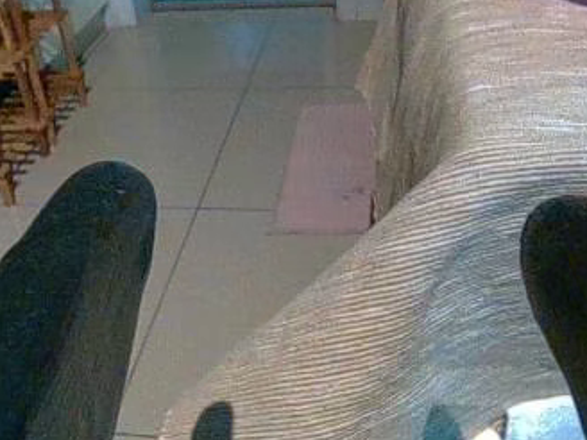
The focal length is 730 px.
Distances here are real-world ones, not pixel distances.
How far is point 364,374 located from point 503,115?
0.245 ft

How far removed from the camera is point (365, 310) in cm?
18.3

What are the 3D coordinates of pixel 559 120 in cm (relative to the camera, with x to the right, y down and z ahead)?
(6.7, -2.5, 18.2)

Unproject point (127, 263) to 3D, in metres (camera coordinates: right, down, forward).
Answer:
(-0.021, 0.005, 0.092)

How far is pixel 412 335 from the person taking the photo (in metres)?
0.186

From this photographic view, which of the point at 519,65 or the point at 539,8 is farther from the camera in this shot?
the point at 539,8

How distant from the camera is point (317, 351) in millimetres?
189

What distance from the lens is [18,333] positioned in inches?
2.61

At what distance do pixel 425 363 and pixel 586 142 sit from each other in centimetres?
7.0

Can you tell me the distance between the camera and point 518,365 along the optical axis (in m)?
0.216

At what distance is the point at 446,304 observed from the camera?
189mm

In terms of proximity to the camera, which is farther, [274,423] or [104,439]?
[274,423]

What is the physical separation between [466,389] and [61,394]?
16.5cm

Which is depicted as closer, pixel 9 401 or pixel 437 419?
pixel 9 401

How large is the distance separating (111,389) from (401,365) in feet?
0.372

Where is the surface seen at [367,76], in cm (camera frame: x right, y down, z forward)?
(5.0, -9.6, 48.2)

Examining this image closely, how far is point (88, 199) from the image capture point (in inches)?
3.47

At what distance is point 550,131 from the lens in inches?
7.04

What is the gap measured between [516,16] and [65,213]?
7.69 inches

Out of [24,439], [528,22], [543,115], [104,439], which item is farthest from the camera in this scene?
[528,22]

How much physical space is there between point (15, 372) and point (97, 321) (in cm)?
1.6

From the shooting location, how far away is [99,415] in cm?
8.2

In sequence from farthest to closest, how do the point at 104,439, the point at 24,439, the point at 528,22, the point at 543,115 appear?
the point at 528,22 > the point at 543,115 > the point at 104,439 > the point at 24,439
